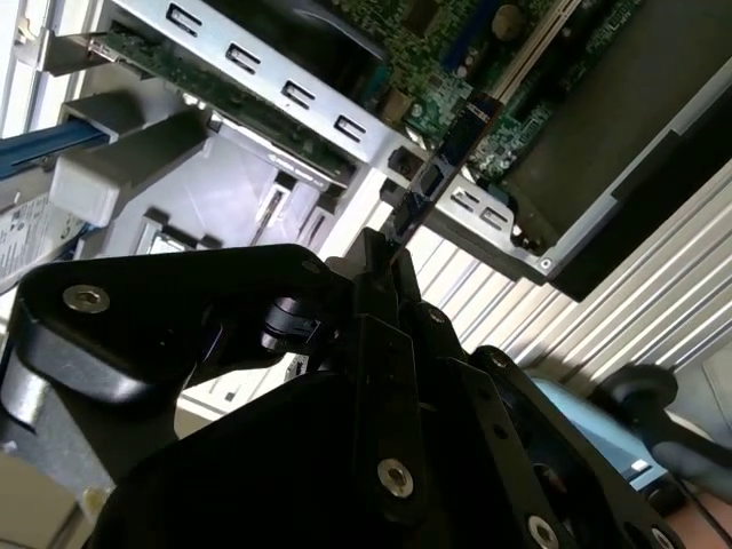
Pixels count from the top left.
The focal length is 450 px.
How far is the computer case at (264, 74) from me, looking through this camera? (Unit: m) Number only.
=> 0.160
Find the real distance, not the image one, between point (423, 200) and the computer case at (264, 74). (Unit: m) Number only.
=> 0.074
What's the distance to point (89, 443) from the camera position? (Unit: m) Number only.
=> 0.062
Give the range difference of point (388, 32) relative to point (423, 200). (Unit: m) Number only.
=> 0.149
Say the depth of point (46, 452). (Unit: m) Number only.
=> 0.070
